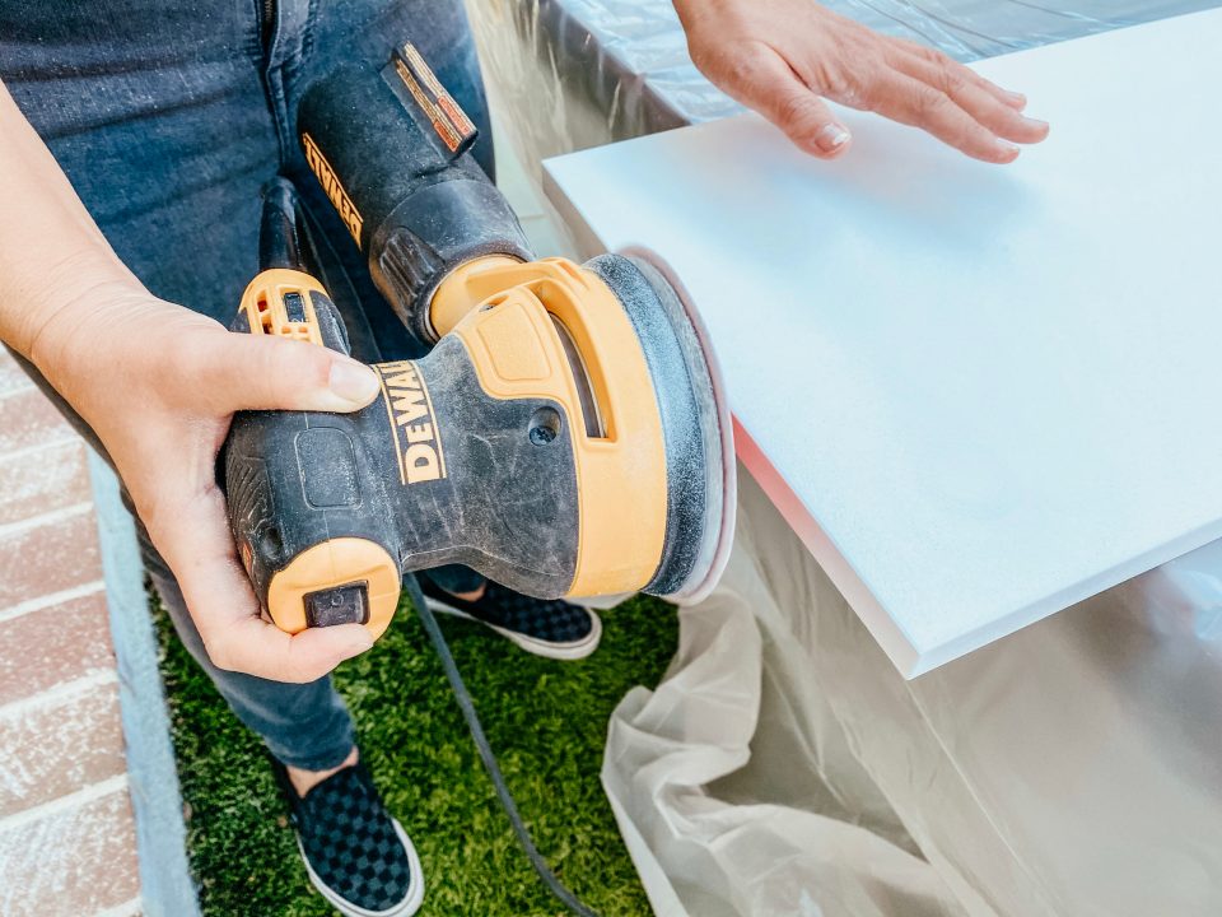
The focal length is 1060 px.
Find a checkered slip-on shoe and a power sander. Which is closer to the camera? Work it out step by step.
Checkered slip-on shoe: at (525, 619), depth ≈ 83.6 cm
Power sander: at (493, 401), depth ≈ 38.7 cm
Comparison: 38.7 < 83.6
Closer: power sander
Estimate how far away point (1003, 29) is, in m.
0.681
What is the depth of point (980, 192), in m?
0.507
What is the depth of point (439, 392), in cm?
39.7
